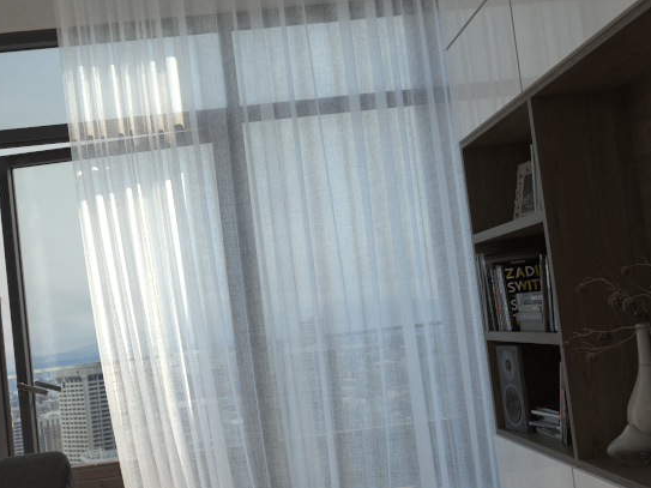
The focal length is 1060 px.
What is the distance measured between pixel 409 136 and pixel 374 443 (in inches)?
54.5

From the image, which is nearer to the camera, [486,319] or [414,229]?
[486,319]

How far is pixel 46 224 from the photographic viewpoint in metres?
4.99

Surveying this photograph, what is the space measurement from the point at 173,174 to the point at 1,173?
0.96m

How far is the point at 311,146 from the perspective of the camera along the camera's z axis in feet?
15.4

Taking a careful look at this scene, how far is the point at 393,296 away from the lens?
15.4ft

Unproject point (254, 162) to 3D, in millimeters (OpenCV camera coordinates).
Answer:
(-315, -363, 4730)

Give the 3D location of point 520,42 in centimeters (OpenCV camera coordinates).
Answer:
(61, -63, 334)

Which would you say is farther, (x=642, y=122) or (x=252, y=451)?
(x=252, y=451)

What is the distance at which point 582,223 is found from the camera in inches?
132

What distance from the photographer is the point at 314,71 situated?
480cm

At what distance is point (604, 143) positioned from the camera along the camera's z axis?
11.1 ft

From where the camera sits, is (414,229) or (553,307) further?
(414,229)

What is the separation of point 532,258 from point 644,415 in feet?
3.68

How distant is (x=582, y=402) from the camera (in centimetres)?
332

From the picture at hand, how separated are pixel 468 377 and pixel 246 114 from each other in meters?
1.49

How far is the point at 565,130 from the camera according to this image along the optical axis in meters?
3.38

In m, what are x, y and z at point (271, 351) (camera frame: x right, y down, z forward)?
(-0.23, 0.46, 4.57)

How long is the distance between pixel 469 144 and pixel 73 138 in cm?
172

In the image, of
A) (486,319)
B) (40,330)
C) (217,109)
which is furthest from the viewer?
(40,330)

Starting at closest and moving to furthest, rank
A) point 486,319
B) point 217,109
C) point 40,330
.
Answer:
point 486,319, point 217,109, point 40,330

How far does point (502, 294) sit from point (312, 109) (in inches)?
49.4

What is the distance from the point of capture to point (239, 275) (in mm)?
4592
